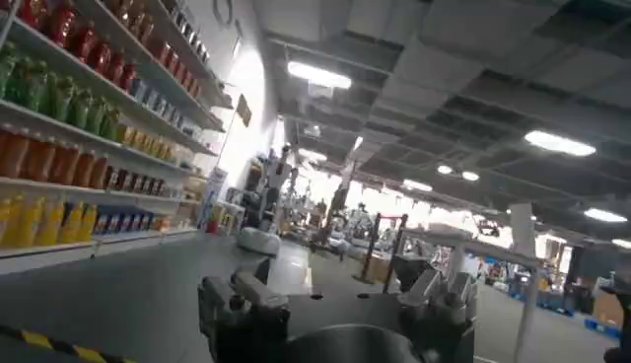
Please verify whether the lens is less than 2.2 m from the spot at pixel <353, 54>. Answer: nope
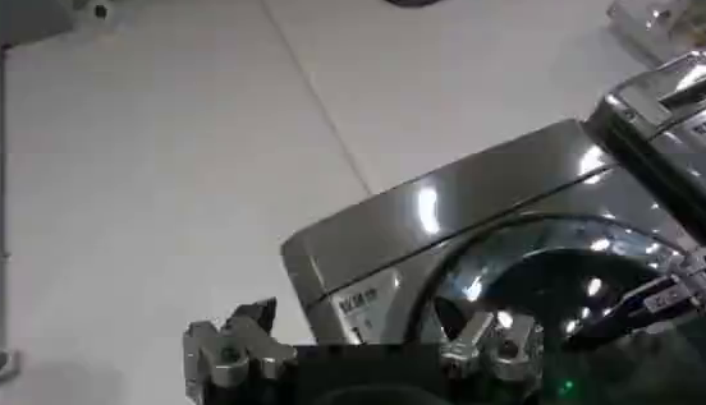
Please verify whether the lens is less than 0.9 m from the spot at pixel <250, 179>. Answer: nope
